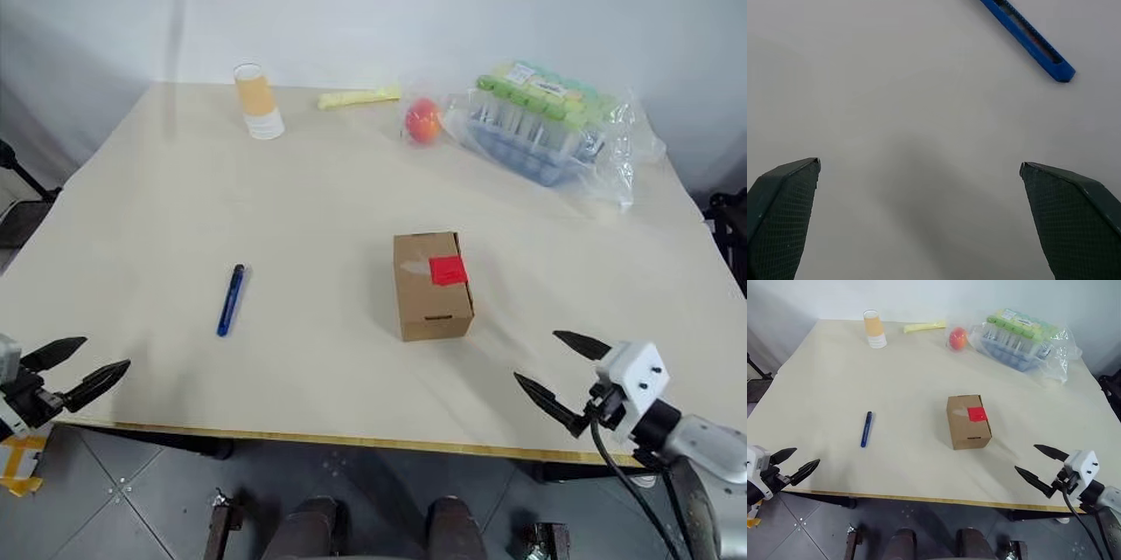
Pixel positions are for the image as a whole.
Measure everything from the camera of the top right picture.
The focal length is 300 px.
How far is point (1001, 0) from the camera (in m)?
0.192
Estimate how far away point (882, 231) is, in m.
0.126
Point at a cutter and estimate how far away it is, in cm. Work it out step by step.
Location: (1020, 26)
Edges: (1011, 34), (1025, 19)
Apparent size = √((1025 − 1011)² + (34 − 19)²) = 21 px
True size ≈ 1.2 cm
Distance = focal length × true size ÷ apparent size = 300 × 1.2 ÷ 21 = 17.1 cm
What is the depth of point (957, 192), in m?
0.133
